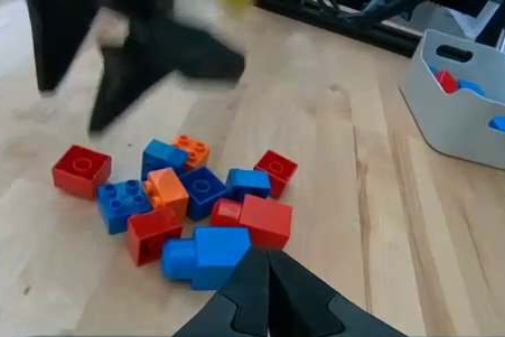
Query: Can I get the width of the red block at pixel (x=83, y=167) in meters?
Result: Approximately 0.036 m.
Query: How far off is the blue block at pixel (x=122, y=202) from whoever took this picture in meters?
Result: Its depth is about 0.256 m.
